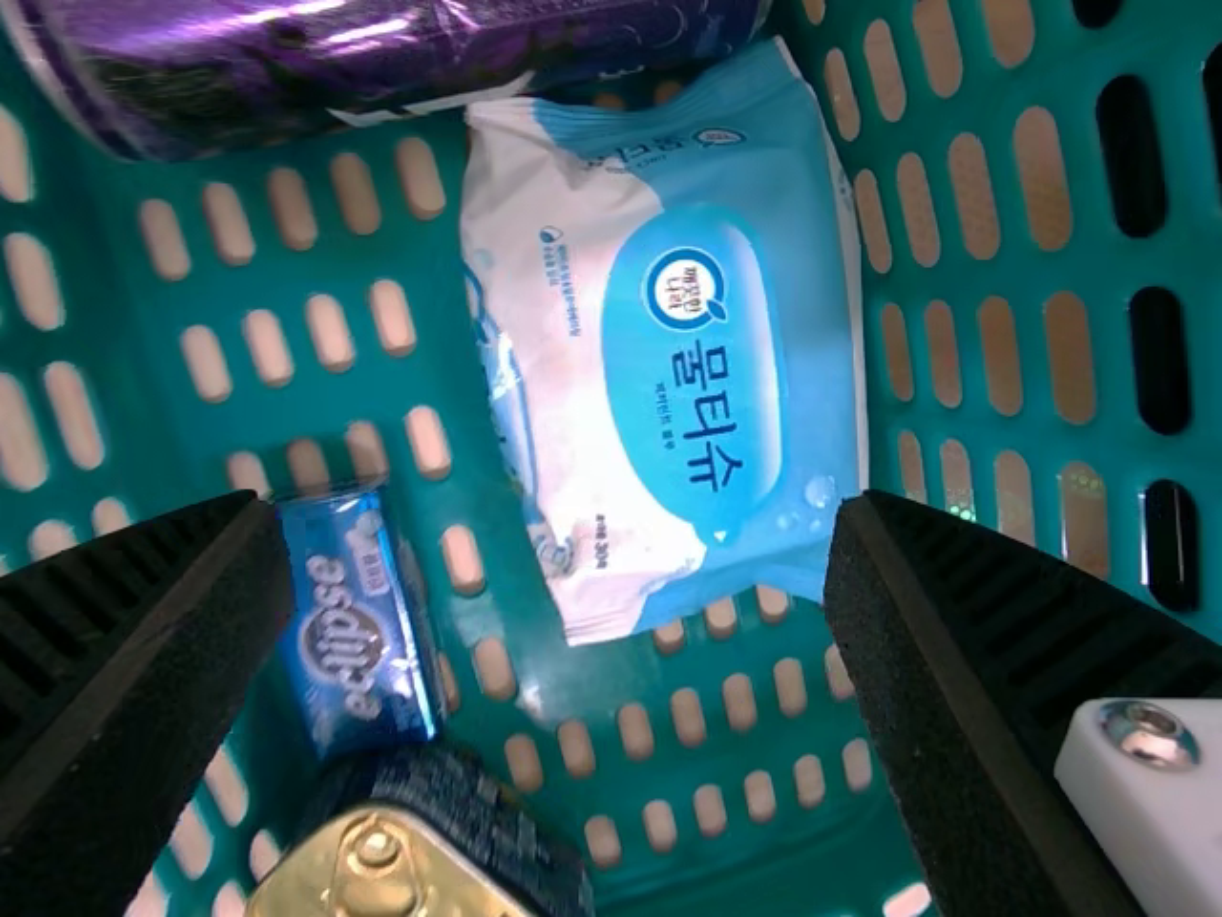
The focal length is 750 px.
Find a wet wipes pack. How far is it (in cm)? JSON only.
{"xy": [663, 256], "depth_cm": 18.1}
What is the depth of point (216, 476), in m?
0.213
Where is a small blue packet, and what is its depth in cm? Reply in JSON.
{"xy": [358, 648], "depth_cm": 20.5}
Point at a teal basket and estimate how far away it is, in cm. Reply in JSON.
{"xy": [243, 319], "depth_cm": 20.7}
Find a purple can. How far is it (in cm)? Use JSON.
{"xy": [159, 77], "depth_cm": 15.4}
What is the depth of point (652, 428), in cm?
18.8
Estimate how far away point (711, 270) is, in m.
0.182
